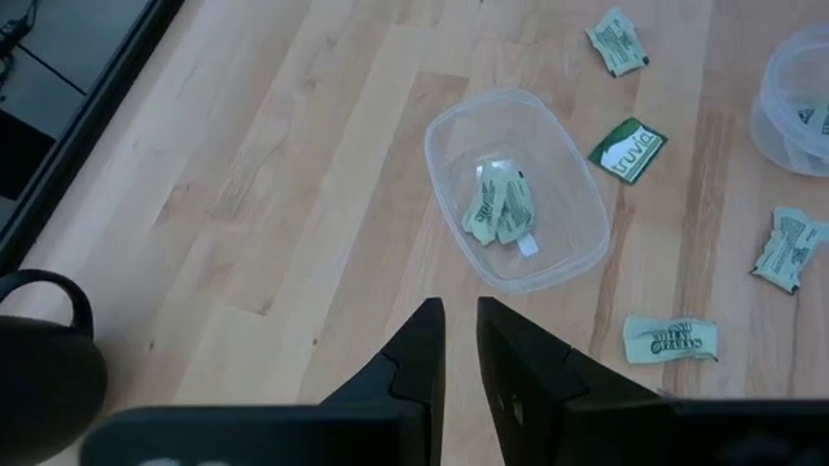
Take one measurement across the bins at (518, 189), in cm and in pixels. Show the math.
Actual size ≈ 12.1 cm
Edges: (448, 225), (583, 157)
Apparent size = √((583 - 448)² + (225 - 157)²) = 151 px
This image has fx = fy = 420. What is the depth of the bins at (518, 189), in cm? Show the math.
Depth = focal length · actual size / apparent size = 420 · 12.1 / 151 = 33.7 cm
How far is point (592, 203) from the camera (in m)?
0.317
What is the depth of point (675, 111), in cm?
33.2
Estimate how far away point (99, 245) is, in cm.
37.4
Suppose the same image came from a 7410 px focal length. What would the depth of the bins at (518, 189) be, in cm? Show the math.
Depth = focal length · actual size / apparent size = 7410 · 12.1 / 151 = 593.8 cm
